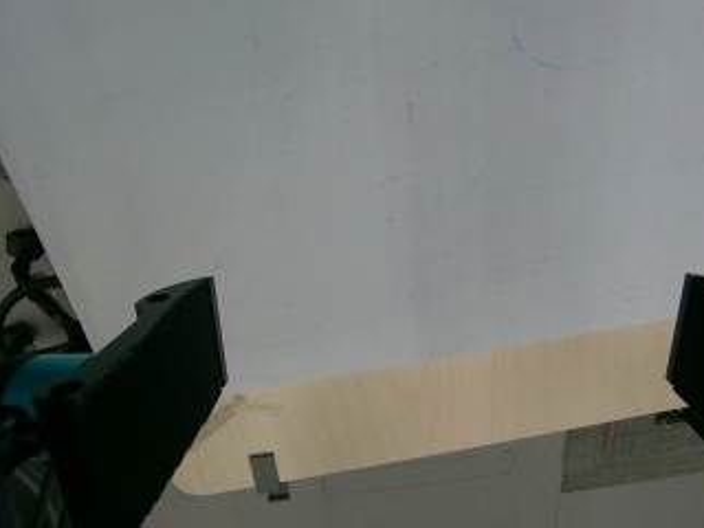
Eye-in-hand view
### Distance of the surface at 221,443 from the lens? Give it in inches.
16.0 in.

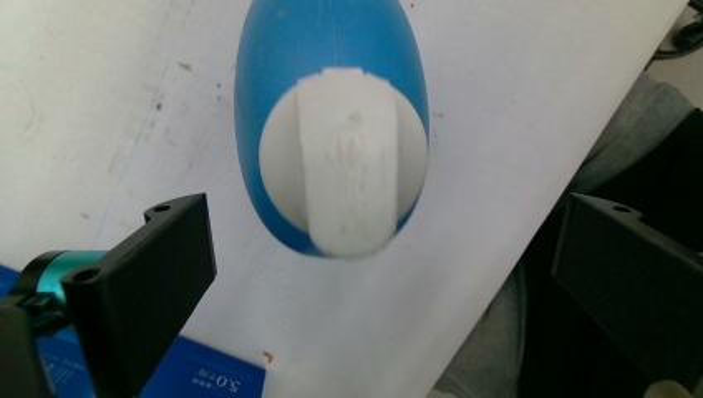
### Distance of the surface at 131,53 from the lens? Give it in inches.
9.0 in.

